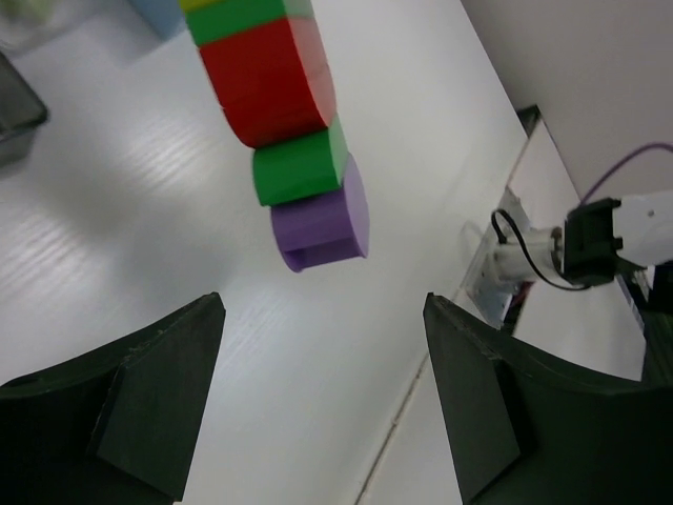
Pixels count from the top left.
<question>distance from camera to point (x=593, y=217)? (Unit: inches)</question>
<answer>about 17.8 in</answer>
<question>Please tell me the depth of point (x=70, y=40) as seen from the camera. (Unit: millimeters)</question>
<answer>about 261 mm</answer>
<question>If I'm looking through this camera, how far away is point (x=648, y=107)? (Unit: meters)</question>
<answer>about 0.615 m</answer>
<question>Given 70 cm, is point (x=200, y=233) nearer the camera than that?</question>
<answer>yes</answer>
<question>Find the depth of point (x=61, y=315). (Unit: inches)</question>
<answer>about 9.4 in</answer>
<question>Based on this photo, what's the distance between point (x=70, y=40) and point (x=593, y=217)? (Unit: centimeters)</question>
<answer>about 50.0 cm</answer>
